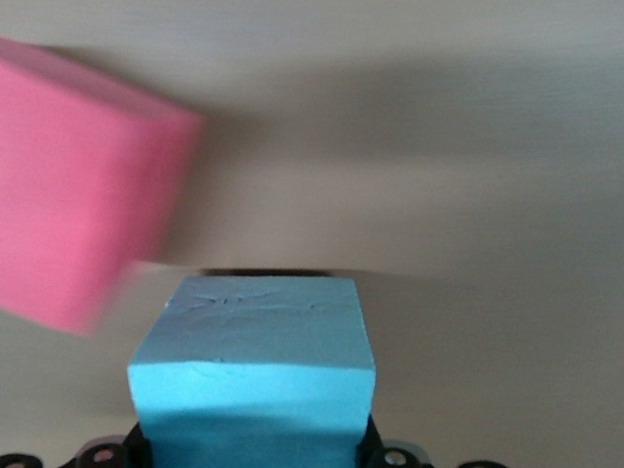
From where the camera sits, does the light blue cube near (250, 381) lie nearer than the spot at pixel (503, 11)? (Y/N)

Y

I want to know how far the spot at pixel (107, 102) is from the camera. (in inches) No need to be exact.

5 in

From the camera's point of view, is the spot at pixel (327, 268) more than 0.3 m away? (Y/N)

N

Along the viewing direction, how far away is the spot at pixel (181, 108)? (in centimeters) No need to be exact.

16 cm

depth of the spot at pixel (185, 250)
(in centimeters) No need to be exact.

18 cm

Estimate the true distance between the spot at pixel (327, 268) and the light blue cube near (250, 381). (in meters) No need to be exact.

0.07 m

